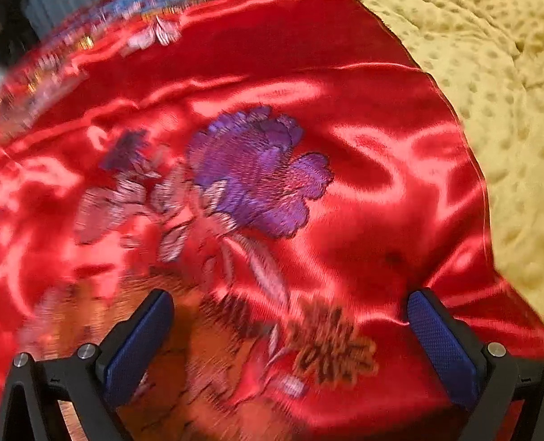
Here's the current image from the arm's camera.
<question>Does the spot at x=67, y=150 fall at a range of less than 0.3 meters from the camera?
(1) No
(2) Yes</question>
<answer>(2)</answer>
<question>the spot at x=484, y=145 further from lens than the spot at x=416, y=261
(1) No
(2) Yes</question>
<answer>(2)</answer>
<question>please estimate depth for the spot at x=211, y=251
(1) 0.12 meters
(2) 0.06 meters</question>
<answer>(1)</answer>
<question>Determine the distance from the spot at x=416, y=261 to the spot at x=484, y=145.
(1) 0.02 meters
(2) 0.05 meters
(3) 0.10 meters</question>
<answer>(3)</answer>
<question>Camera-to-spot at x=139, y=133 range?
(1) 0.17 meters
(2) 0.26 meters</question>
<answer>(1)</answer>
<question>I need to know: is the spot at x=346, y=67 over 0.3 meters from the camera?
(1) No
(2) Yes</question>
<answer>(1)</answer>
